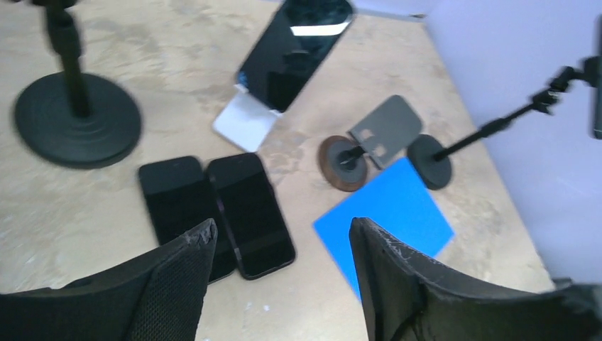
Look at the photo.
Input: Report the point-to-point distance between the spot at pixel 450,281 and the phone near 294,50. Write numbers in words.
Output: thirteen inches
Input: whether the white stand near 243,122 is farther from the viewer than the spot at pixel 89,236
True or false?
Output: true
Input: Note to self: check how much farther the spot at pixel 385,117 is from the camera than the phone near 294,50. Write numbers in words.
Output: three inches
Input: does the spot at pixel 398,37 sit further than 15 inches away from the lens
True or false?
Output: true
